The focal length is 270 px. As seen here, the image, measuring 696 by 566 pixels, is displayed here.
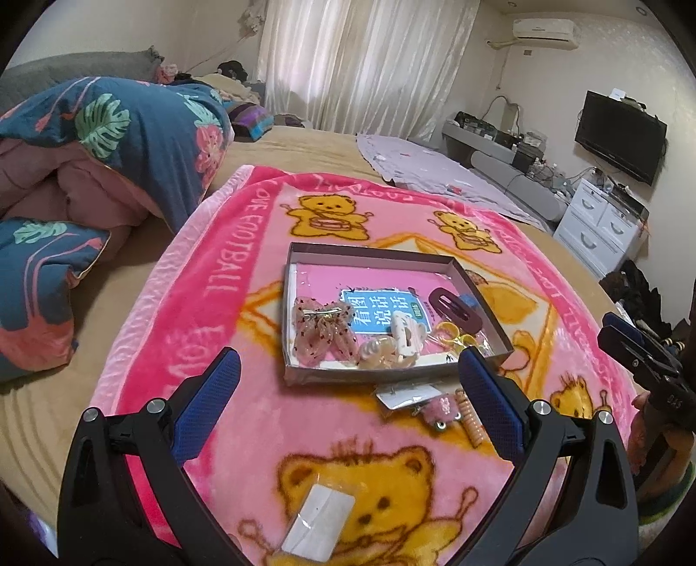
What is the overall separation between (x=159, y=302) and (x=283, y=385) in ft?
0.705

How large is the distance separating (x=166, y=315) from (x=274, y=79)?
266.6cm

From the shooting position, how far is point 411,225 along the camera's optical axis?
63.5 centimetres

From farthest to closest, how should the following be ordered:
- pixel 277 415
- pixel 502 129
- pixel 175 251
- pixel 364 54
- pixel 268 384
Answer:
pixel 502 129, pixel 364 54, pixel 175 251, pixel 268 384, pixel 277 415

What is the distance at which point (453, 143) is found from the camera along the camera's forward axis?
8.633 ft

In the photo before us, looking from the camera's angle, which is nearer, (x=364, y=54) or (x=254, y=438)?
(x=254, y=438)

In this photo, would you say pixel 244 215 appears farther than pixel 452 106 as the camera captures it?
No

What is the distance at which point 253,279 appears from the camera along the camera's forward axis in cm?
38.8

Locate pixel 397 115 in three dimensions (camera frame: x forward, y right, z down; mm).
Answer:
(2449, 537, -1726)

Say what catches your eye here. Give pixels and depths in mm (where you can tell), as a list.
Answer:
- pink blanket [183,305]: 319 mm
- box [305,378]: 257 mm
- bow clip [321,330]: 297 mm
- dark clip [455,308]: 386 mm
- small packet [319,521]

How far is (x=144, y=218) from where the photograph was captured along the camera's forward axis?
44.2cm

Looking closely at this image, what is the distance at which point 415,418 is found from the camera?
255 millimetres

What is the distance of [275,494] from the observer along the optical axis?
0.169 meters

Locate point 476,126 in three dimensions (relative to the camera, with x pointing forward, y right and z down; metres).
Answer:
(2.438, 1.476, -1.708)

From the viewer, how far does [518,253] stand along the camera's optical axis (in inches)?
26.05

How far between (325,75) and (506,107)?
80.16 inches

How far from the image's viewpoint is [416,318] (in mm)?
380

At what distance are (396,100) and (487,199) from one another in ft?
6.817
